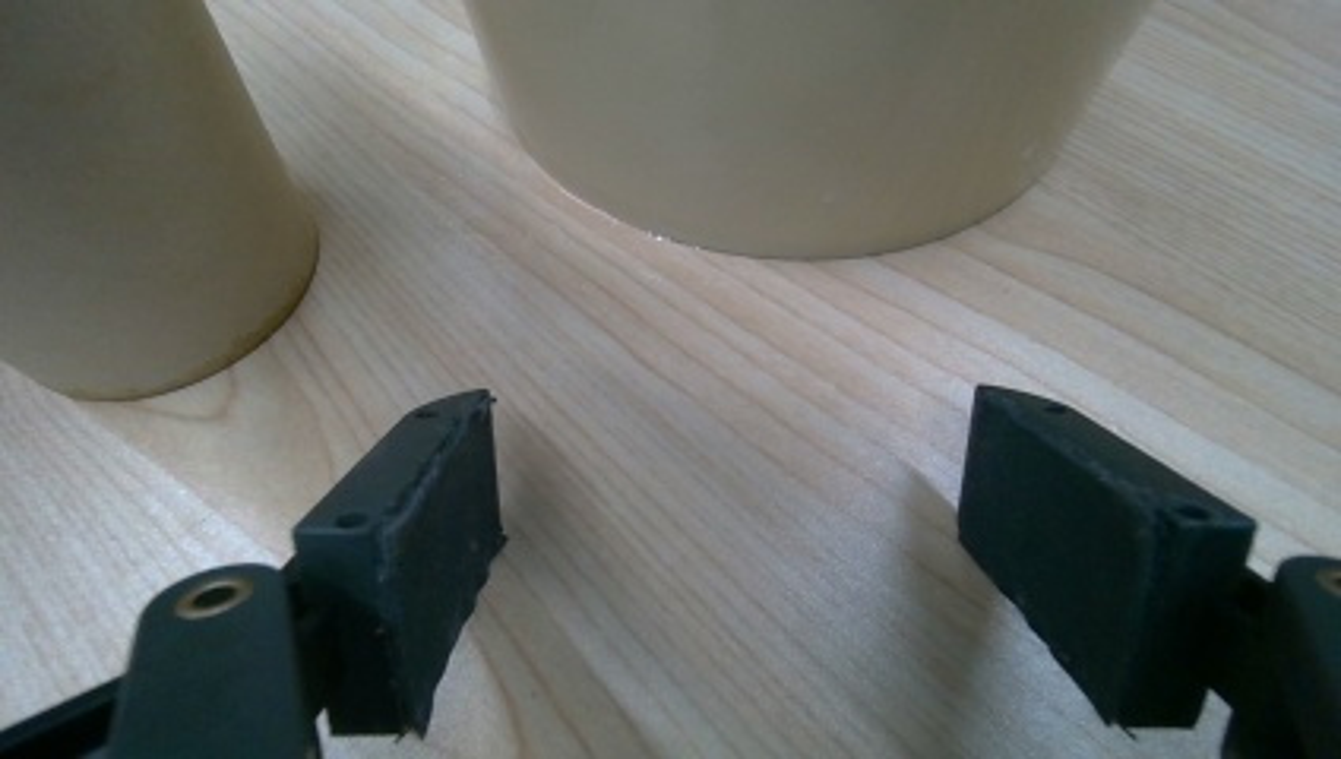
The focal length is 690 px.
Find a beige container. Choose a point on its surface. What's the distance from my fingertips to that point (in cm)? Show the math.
Where the fingertips would meet: pixel (723, 419), depth ≈ 11.2 cm
Beige container: pixel (779, 128), depth ≈ 10.6 cm
Forward = object depth − fingertip depth = 10.6 − 11.2 = -0.6 cm
Right of the fingertips ≈ 0.8 cm
Down from the fingertips ≈ -4.5 cm
Straight-line distance = √(forward² + right² + down²) = √((-0.6)² + 0.8² + (-4.5)²) = 4.6 cm
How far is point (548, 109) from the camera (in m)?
0.126
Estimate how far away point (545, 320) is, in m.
0.124
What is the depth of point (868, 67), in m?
0.096
